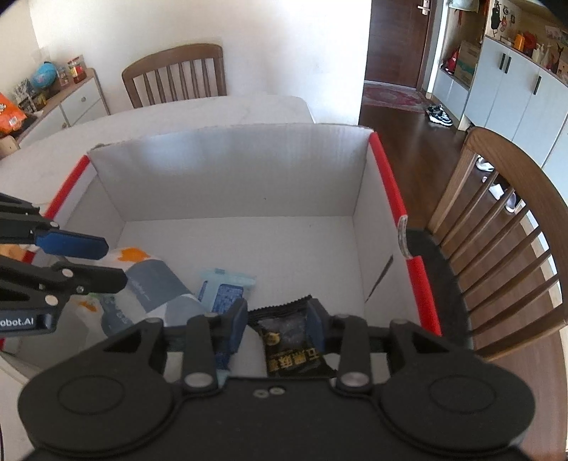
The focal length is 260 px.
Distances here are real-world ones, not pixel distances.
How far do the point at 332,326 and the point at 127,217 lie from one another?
27.7 cm

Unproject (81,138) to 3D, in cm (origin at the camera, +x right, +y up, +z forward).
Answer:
(-46.1, 24.4, 45.6)

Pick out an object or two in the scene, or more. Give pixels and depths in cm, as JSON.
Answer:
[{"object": "black snack packet", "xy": [291, 340], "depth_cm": 17.3}, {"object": "white cardboard box", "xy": [241, 184], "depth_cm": 24.7}, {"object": "small light-blue sachet", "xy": [224, 287], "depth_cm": 21.8}]

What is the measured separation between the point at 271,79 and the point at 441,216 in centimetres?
90.4

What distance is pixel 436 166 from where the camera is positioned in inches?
60.34

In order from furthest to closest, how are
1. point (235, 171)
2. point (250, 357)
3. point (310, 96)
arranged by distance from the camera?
point (310, 96) > point (235, 171) > point (250, 357)

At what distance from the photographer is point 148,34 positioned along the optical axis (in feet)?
2.569

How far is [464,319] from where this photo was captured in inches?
19.57

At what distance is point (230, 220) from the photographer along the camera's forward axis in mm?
281

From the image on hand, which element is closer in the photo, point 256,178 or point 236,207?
point 256,178

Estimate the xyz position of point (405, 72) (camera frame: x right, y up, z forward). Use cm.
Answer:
(138.3, 184.5, 218.2)

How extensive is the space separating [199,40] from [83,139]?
2.448 ft

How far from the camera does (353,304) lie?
22.0 cm

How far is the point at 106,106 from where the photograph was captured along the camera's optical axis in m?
1.043

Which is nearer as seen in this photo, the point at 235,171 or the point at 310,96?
the point at 235,171

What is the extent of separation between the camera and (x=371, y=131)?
19.1cm

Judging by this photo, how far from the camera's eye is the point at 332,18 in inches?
30.09

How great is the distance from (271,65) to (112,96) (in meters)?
0.832
